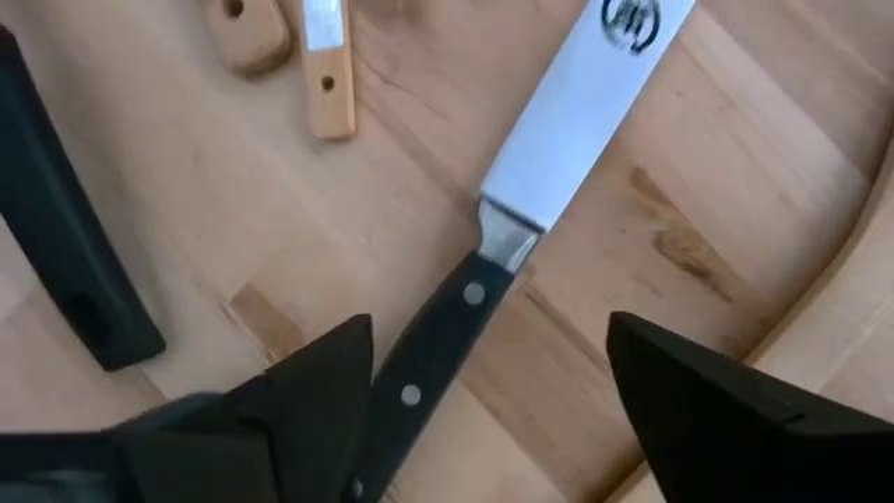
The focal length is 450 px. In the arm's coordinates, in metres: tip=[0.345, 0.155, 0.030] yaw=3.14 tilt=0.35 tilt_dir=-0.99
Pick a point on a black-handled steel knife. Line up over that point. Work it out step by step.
Black-handled steel knife: at (435, 348)
Spot straight below the gripper: (509, 300)
Error right in the image ≈ -0.021 m
Error up in the image ≈ -0.012 m
Image right, in the arm's axes = (cos(yaw), sin(yaw)) = (cos(3.14), sin(3.14)) = (-1.000, 0.002)
Image up, in the arm's axes = (-sin(yaw), cos(yaw)) = (-0.002, -1.000)
Move = error right × image right + error up × image up = -0.021 × (-1.000, 0.002) + (-0.012) × (-0.002, -1.000) = (0.021, 0.012) m
Goal = tip + move = (0.345, 0.155) + (0.021, 0.012) = (0.366, 0.167) m
Length of the move = √(0.021² + 0.012²) = 0.024 m
Lined up already (within 0.02 m)? 0.024 ≥ 0.02, so no
